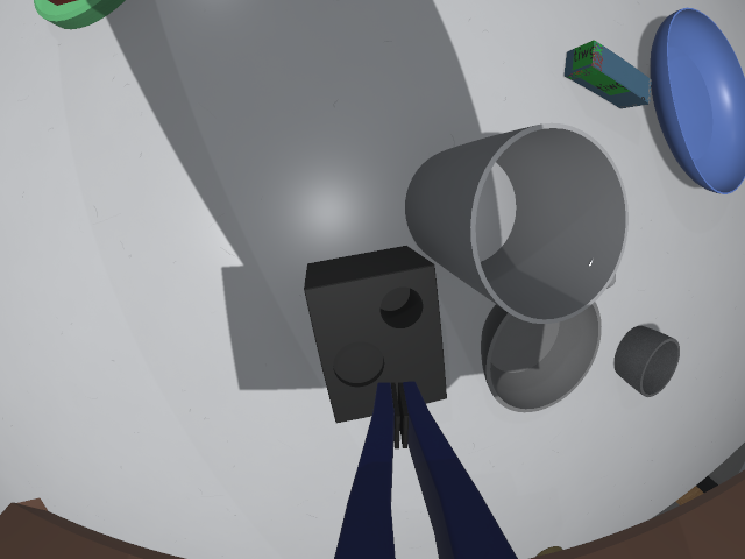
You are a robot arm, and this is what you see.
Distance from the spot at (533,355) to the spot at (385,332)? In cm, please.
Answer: 13
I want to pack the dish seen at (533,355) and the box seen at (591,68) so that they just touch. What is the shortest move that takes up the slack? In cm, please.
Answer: 13
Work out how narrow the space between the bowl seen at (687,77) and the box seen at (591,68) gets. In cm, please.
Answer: 1
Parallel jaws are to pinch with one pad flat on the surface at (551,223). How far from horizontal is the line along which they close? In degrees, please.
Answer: 1
